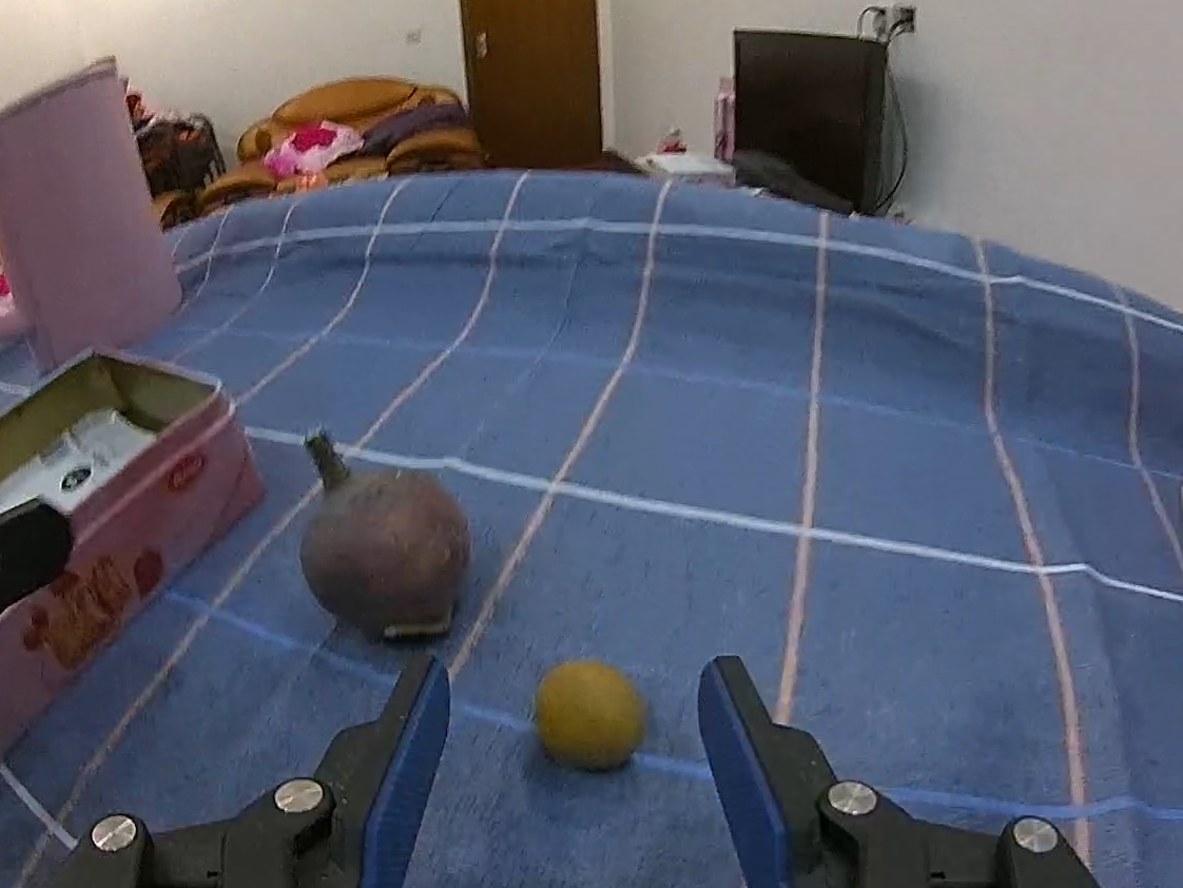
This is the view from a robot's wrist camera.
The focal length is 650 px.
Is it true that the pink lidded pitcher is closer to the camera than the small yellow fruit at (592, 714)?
No.
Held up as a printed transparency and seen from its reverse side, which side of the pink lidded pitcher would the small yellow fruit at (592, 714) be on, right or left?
Left.
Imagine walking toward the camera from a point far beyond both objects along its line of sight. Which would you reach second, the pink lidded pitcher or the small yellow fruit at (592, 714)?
The small yellow fruit.
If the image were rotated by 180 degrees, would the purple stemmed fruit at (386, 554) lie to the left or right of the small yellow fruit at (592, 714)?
Right.
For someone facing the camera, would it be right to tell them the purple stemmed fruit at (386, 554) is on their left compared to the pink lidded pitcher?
Yes.
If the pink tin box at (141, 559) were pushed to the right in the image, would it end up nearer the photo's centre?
Yes.
